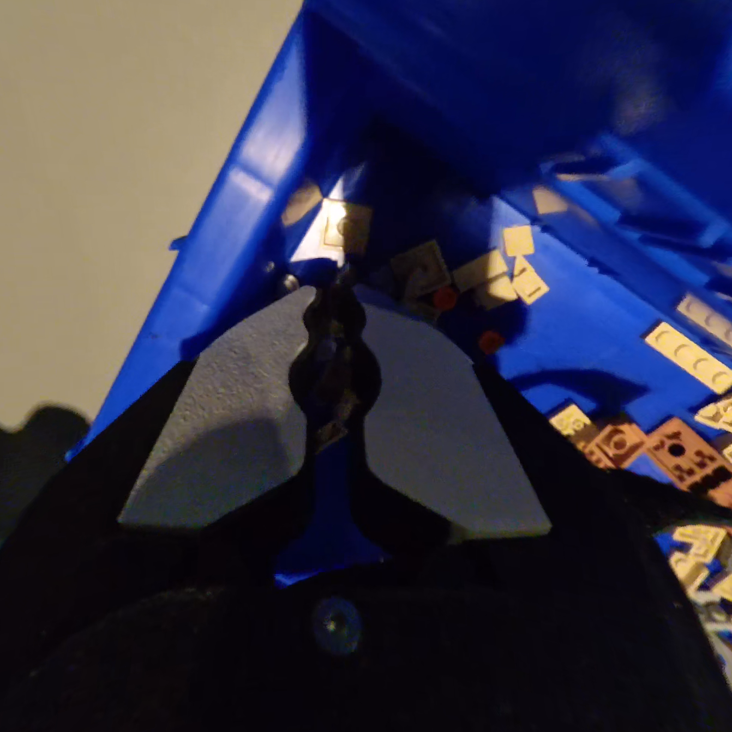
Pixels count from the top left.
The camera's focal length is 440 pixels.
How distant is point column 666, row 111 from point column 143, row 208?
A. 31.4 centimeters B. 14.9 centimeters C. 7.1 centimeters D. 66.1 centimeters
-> B
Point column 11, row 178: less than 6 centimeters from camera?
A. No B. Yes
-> A
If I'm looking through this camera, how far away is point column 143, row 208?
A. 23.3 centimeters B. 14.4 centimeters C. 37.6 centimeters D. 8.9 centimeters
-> B
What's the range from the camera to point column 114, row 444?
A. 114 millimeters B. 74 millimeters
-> B
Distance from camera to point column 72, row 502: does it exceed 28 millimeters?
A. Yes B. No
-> A
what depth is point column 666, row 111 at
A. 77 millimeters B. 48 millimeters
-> B
